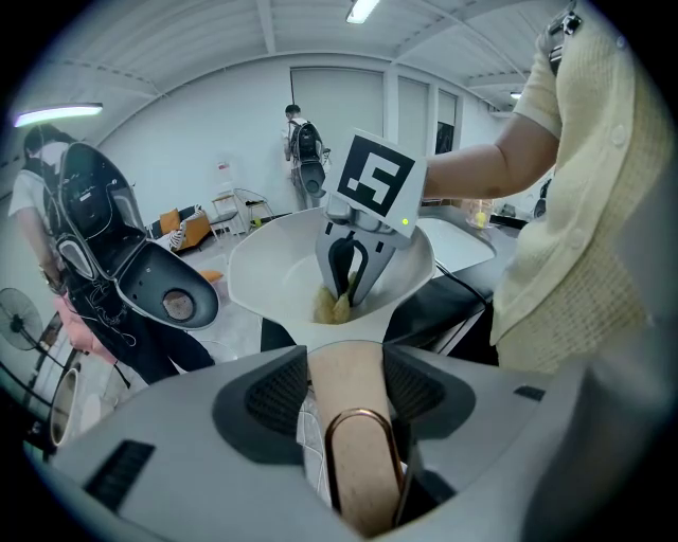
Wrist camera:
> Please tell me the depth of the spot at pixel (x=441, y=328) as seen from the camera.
22.1 cm
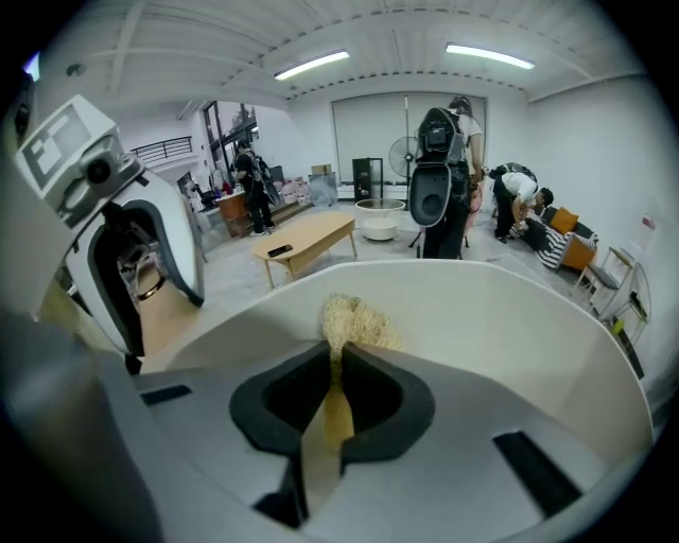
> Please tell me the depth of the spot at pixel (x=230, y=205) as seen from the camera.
244.7 cm
